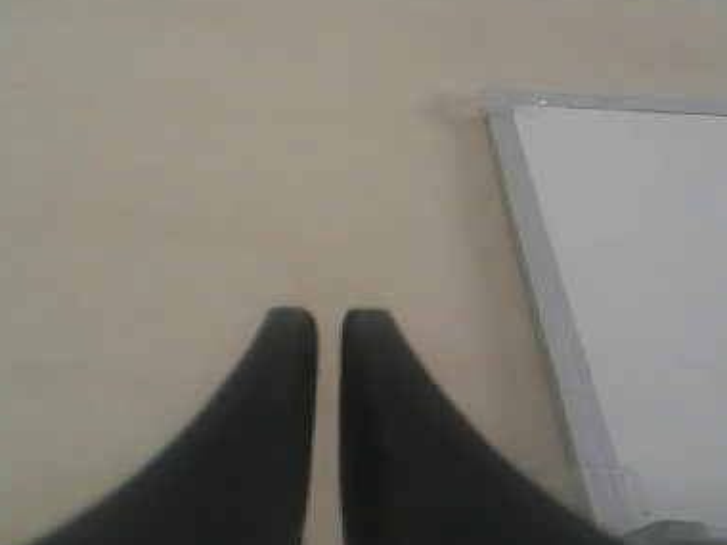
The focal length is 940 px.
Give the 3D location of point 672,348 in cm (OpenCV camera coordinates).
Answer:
(13.3, 3.2, 41.8)

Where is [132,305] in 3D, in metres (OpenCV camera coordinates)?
(-0.103, 0.014, 0.422)

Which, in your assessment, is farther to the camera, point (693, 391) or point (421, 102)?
point (421, 102)

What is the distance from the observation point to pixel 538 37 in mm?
638

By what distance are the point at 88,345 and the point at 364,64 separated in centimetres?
28.1

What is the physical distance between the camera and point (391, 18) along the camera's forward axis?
650mm

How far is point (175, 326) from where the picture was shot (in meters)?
0.41

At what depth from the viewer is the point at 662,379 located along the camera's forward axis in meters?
0.41

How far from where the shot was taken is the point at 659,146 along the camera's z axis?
21.28 inches

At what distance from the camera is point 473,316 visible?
1.401 feet

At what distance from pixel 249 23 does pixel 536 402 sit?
1.189ft

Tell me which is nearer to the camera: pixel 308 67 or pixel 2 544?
pixel 2 544

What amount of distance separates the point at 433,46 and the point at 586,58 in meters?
0.10

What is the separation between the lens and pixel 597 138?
54.5cm

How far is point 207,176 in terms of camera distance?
49.7 centimetres

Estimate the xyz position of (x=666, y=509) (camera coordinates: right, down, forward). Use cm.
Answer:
(10.9, 8.4, 35.7)

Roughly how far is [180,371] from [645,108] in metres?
0.34

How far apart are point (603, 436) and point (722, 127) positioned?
26.2 cm

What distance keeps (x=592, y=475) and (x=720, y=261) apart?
6.08 inches

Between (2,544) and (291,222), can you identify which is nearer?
(2,544)

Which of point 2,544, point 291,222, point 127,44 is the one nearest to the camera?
point 2,544

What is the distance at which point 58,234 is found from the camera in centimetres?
45.6

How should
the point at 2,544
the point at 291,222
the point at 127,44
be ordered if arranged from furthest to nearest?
the point at 127,44, the point at 291,222, the point at 2,544
